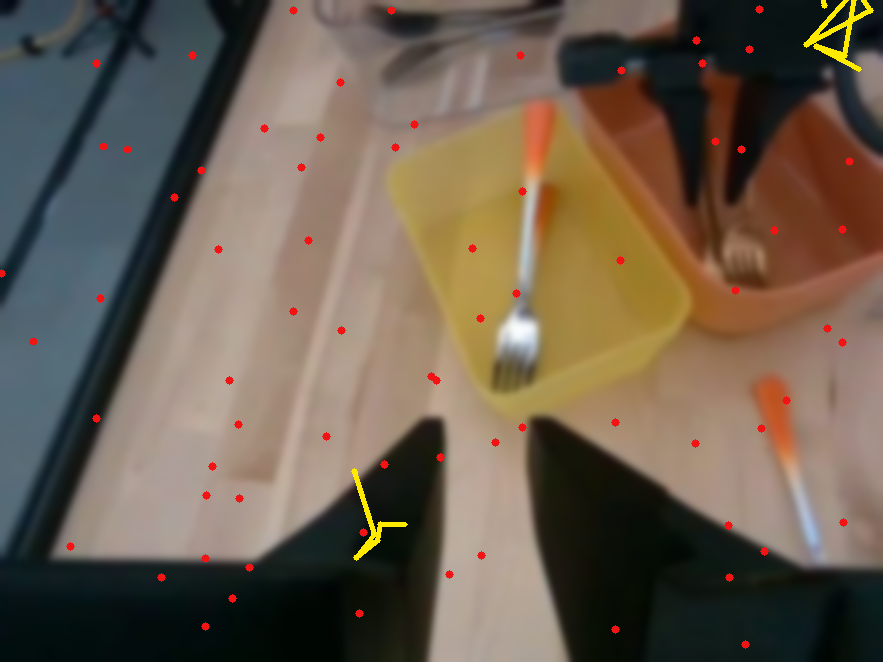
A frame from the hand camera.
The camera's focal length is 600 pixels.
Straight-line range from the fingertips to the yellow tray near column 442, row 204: 351 mm.
